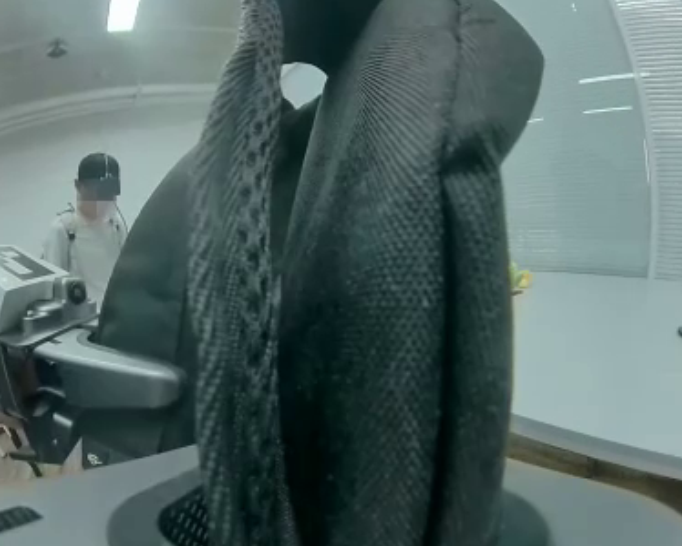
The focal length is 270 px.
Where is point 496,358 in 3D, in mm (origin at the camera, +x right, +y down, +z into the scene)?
(34, 18, 53)

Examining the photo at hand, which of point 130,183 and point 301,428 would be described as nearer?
point 301,428

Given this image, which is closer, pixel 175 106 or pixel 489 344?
pixel 489 344

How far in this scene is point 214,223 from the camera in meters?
0.06

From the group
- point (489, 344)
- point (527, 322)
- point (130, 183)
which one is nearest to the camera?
point (489, 344)

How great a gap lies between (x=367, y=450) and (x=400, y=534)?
2.7 cm

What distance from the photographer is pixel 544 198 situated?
107.6 cm

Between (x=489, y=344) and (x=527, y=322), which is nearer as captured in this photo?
(x=489, y=344)

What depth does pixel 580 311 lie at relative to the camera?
0.69m

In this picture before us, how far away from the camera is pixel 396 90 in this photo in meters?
0.07

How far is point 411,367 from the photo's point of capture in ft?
0.19

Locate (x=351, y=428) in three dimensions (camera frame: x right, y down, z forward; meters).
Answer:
(0.003, 0.039, 0.063)

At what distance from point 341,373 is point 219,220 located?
0.05m

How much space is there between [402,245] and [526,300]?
102.8 centimetres

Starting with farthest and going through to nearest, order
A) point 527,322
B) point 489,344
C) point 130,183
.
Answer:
point 130,183 > point 527,322 > point 489,344

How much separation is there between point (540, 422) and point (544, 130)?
1.20 m

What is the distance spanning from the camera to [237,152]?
66 mm

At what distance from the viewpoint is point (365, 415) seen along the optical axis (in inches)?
2.41

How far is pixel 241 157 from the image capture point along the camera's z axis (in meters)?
0.07

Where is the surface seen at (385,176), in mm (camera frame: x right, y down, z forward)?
(11, -23, 65)

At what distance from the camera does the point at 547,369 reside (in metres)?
0.48

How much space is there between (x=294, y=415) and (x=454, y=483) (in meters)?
0.05
